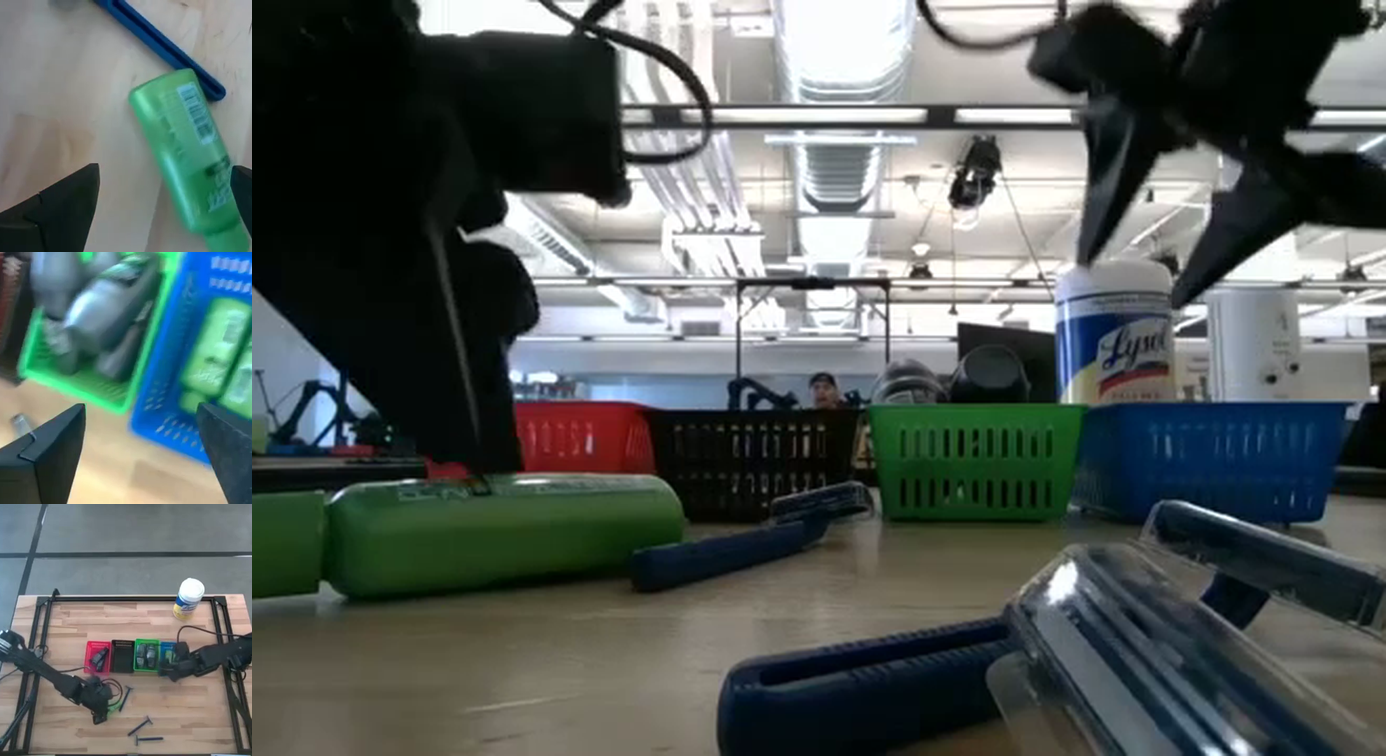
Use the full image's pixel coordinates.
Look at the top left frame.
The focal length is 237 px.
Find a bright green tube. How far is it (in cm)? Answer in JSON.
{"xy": [190, 156], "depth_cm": 11.5}
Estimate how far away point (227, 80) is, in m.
0.15
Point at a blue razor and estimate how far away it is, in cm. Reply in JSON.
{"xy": [157, 45], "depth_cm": 13.9}
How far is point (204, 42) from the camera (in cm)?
15.3
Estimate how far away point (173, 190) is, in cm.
12.0
